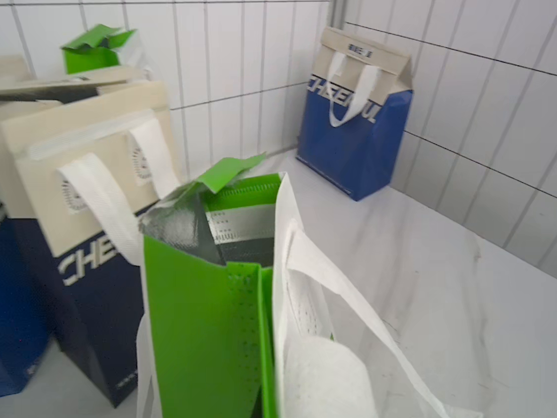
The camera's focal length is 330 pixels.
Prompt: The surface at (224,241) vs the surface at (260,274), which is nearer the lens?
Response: the surface at (260,274)

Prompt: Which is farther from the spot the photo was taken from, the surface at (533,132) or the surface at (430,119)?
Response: the surface at (430,119)

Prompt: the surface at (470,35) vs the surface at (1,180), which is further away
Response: the surface at (470,35)

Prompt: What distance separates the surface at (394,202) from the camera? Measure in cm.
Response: 66.2 centimetres

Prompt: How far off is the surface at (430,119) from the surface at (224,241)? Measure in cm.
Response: 61.3 centimetres

